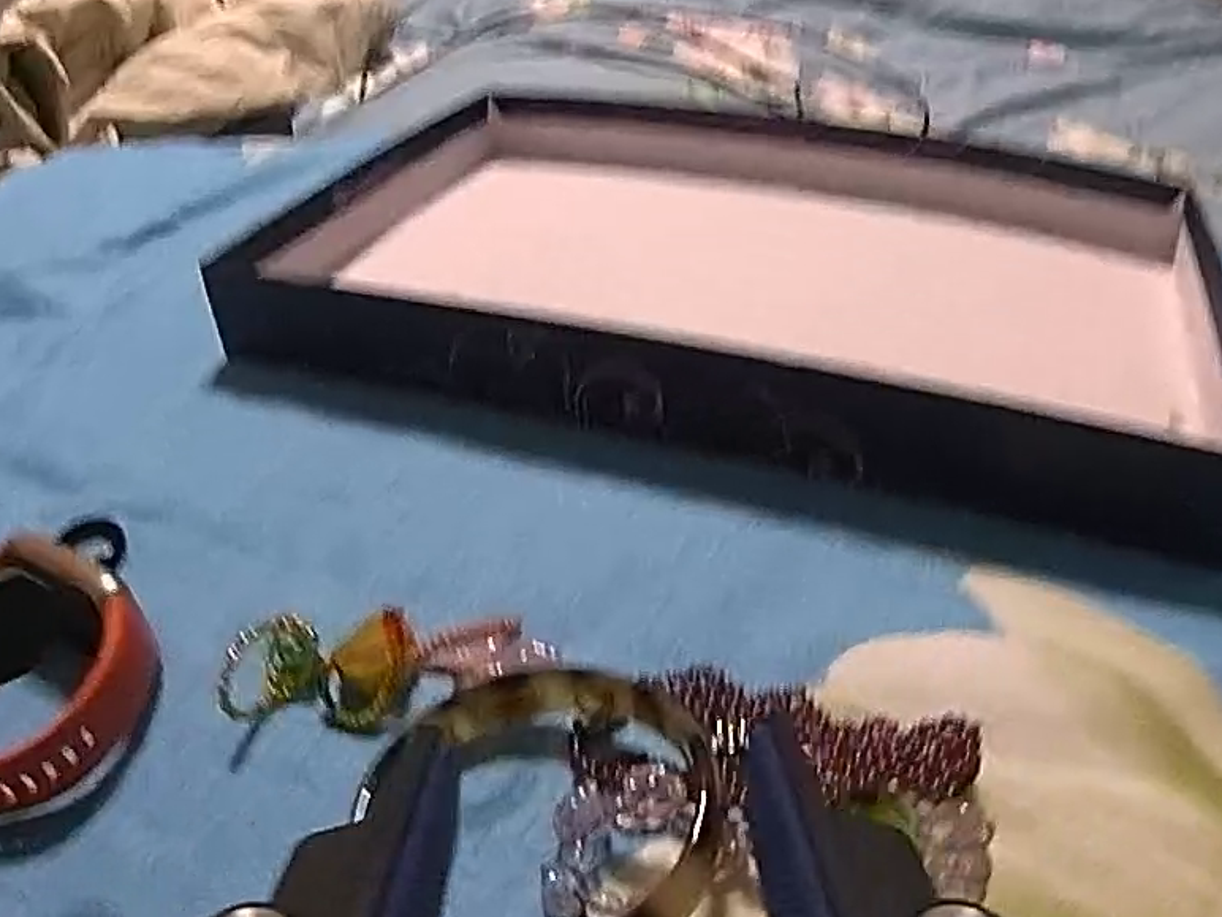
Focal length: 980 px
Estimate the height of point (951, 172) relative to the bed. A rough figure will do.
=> 2 centimetres
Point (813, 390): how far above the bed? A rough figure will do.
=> 2 centimetres
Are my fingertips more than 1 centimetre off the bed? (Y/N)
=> Y
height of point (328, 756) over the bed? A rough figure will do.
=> 0 centimetres
